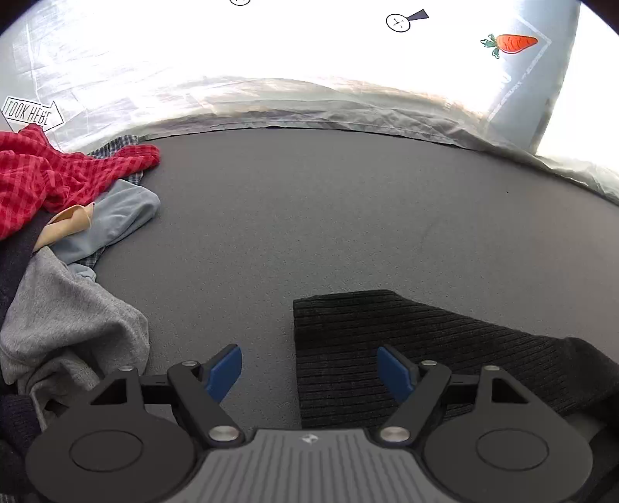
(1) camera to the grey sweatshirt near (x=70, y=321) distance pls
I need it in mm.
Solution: 146 millimetres or so.
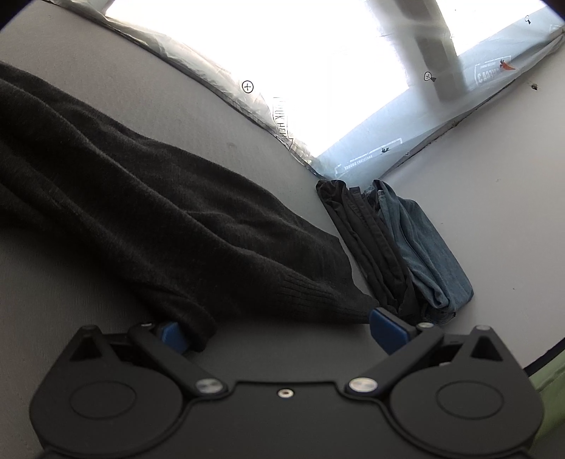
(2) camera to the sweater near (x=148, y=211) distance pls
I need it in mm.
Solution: 112 millimetres or so.
